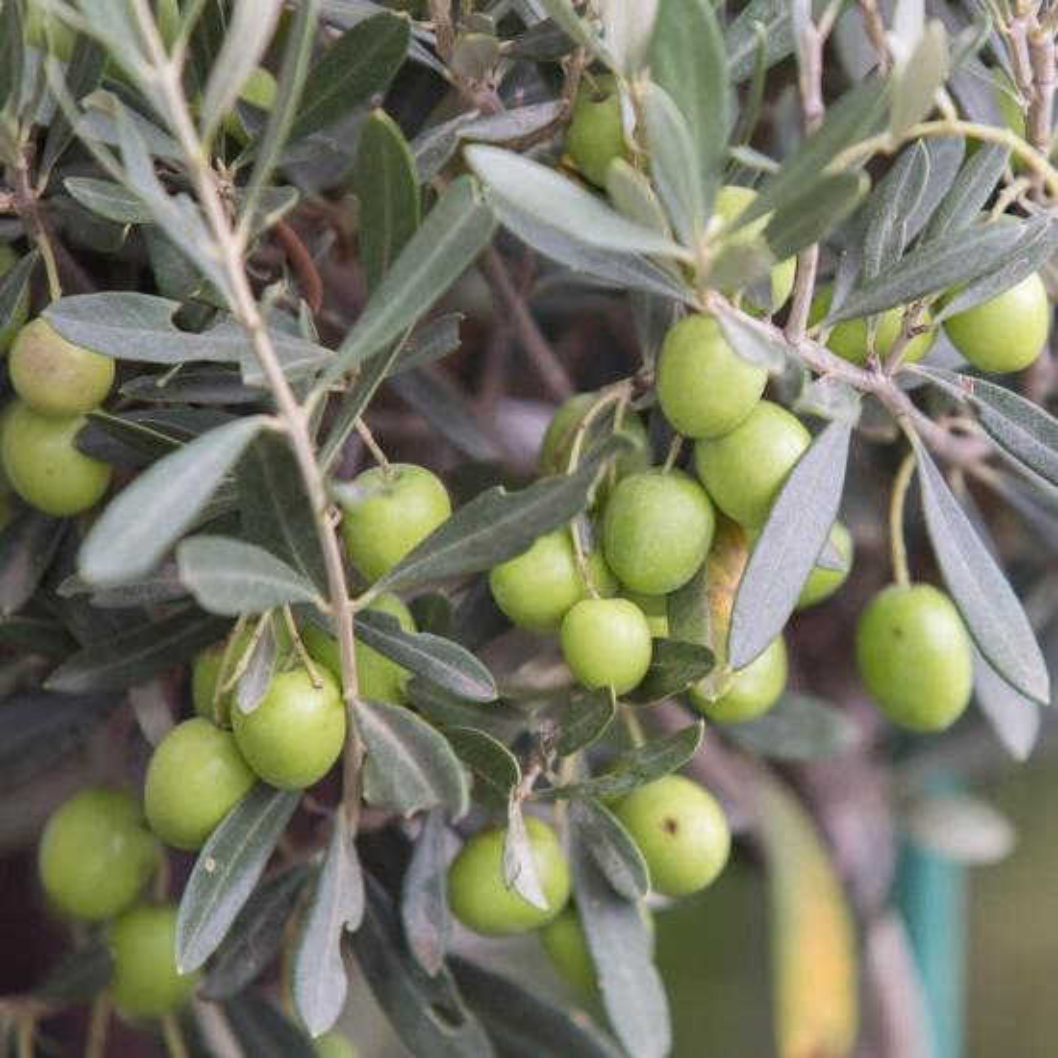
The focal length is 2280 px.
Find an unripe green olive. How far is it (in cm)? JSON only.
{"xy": [914, 656], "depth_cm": 37.4}
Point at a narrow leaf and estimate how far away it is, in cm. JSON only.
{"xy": [501, 524], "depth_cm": 31.6}
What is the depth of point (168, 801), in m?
0.335
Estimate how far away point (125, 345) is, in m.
0.319
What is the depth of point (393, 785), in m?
0.320
